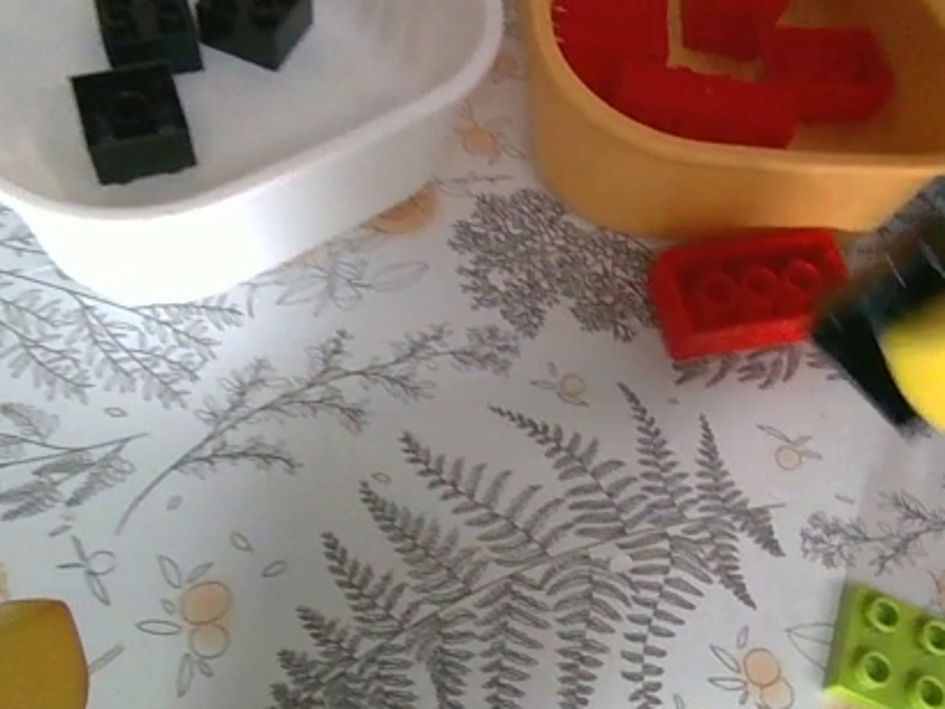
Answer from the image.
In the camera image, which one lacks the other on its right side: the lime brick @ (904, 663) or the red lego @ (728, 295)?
the lime brick
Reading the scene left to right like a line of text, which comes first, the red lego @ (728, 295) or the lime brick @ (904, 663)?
the red lego
